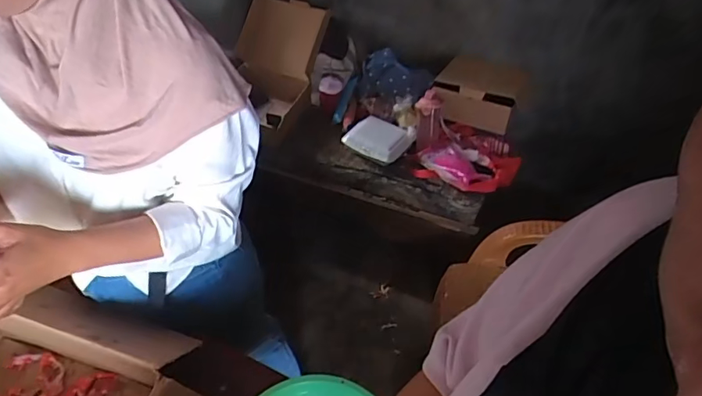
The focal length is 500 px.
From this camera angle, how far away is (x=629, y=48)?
151.9 cm

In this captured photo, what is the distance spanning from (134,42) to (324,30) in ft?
4.118

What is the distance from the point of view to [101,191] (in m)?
0.583

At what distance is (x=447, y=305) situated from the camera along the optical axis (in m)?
1.293

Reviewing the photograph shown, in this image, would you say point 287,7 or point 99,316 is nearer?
point 99,316

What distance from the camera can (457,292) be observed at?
1.305m

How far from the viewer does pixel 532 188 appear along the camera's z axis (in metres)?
1.715

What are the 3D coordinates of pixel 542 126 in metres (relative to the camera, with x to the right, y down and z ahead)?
(0.647, -0.241, 1.679)

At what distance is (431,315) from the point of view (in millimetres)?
1605

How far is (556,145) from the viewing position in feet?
5.539

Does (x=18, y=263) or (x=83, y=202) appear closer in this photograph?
(x=18, y=263)

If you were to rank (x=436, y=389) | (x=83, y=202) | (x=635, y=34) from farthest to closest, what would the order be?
1. (x=635, y=34)
2. (x=83, y=202)
3. (x=436, y=389)

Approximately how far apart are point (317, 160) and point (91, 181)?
1.034 meters

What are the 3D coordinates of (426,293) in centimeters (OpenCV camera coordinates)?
(25.6, 32.5, 168.8)

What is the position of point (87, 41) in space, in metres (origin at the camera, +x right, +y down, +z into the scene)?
(-0.270, -0.160, 0.512)

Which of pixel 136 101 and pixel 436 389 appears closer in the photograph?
pixel 436 389

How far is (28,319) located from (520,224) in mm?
1069

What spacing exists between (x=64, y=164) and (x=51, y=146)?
0.076 feet

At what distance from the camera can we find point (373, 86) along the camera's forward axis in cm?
173.2

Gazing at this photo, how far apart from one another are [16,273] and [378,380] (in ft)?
4.045

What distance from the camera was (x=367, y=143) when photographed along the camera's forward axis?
1.570 meters

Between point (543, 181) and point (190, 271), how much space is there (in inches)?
52.60

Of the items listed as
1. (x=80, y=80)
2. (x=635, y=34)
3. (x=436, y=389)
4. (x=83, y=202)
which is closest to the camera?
(x=436, y=389)
